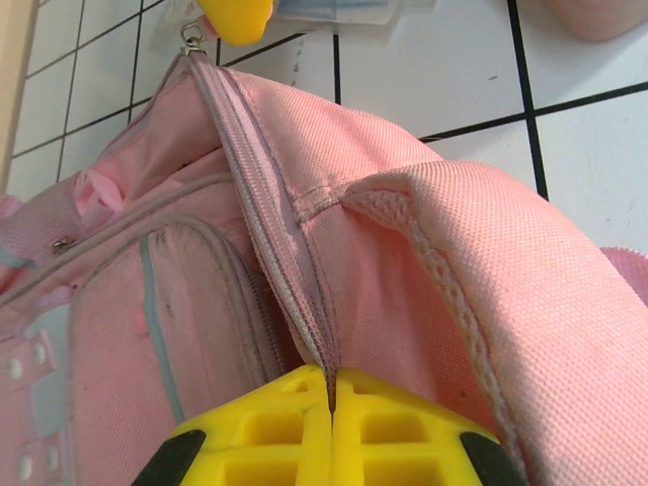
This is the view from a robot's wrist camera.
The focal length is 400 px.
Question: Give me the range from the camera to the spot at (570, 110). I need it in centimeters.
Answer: 18.1 centimeters

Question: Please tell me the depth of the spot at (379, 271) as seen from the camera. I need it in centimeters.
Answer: 10.2 centimeters

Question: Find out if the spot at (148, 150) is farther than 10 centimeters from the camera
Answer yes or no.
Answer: Yes

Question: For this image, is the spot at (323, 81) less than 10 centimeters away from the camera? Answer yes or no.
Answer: No

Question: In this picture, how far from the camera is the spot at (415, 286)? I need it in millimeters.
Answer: 95 millimeters

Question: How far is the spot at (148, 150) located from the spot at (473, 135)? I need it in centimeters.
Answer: 16.3 centimeters

